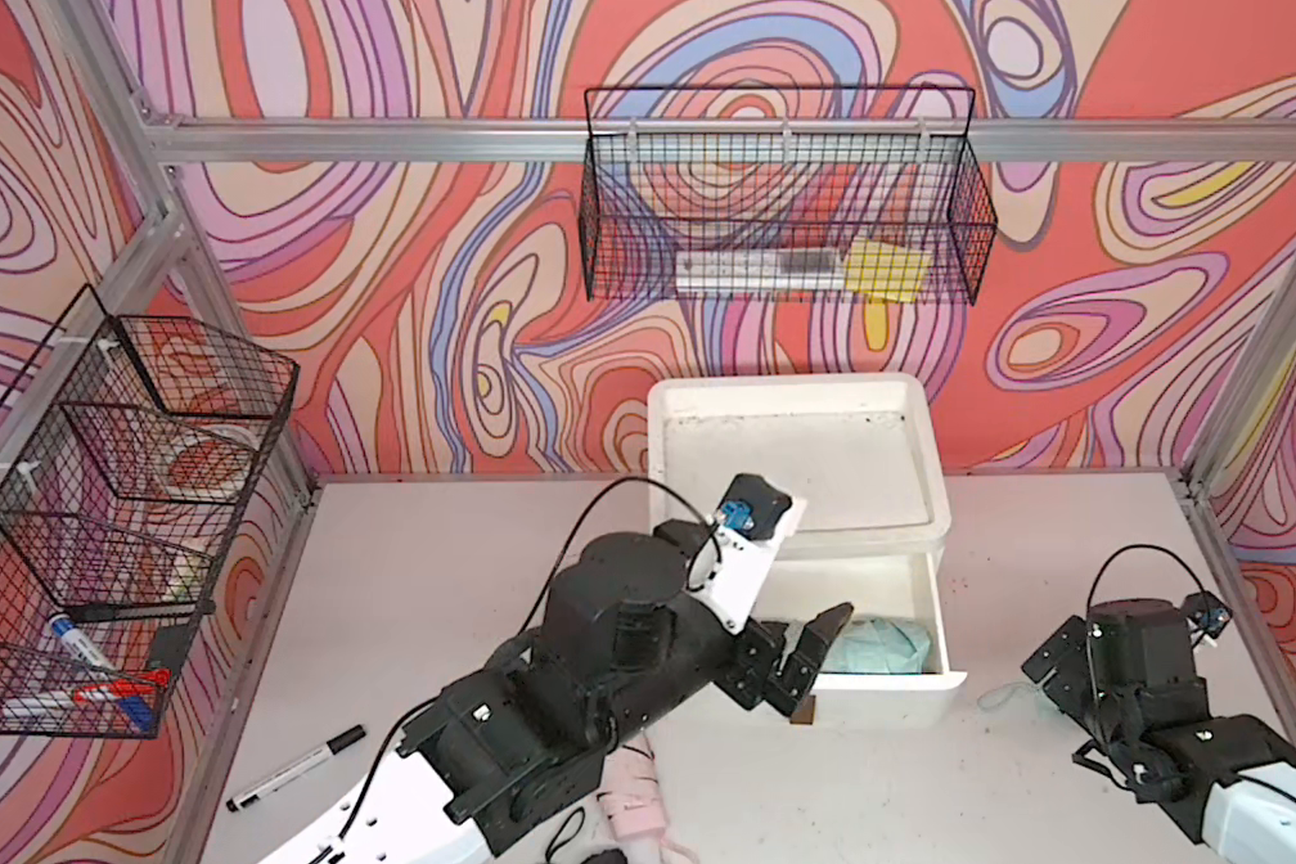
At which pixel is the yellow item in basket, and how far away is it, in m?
(883, 269), 0.924 m
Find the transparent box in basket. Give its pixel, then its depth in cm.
(787, 269), 83.8 cm
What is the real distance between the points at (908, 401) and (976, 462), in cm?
37.0
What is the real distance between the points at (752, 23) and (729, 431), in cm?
37.1
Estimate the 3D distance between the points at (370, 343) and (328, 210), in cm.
17.0
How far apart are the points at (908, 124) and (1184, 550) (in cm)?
62.0
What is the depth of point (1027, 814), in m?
0.948
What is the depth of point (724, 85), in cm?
90.7
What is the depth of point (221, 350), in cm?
85.0
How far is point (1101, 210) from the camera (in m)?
0.996
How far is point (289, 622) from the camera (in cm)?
109.2
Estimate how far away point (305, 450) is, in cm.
122.2
